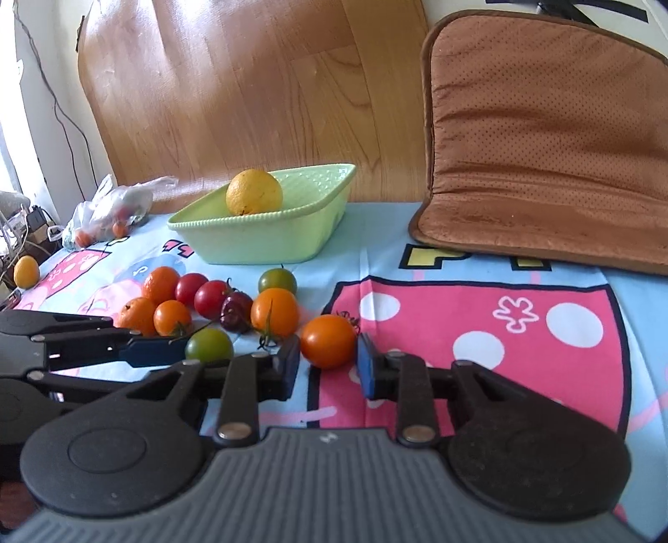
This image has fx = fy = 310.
1. From the camera's point of view, which is nearer: the orange tomato near (328, 341) or the brown cushion near (543, 146)? Answer in JSON.
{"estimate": "orange tomato"}
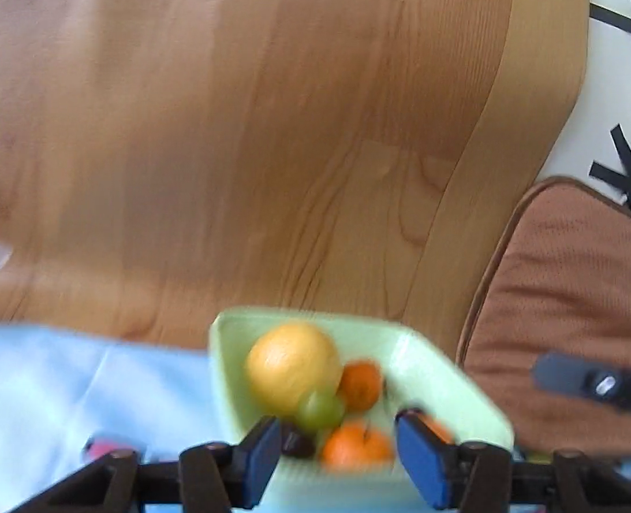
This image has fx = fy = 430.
2. From the camera's point of view, which is nearer: the brown cushion near (582, 309) or the green basket near (441, 383)? Answer in JSON.
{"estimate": "green basket"}
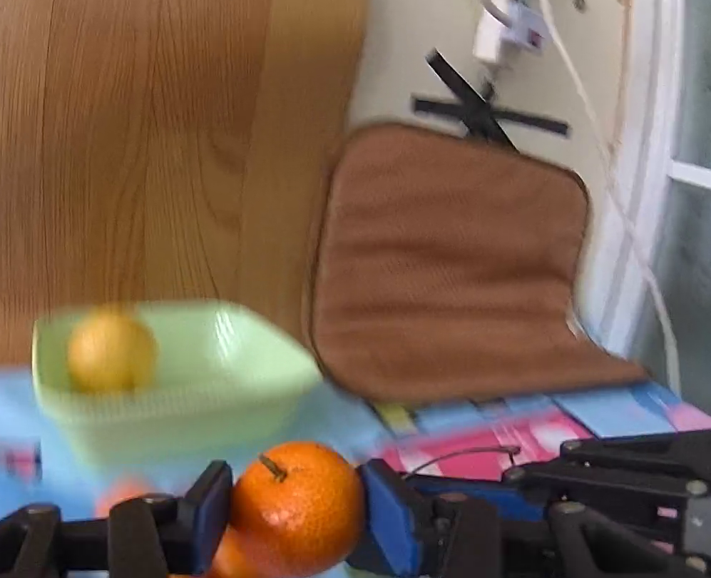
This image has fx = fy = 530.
3. From the camera's point of view, which is nearer: the mandarin near (297, 509) or point (35, 459)? Answer in JSON.
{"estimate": "mandarin near (297, 509)"}
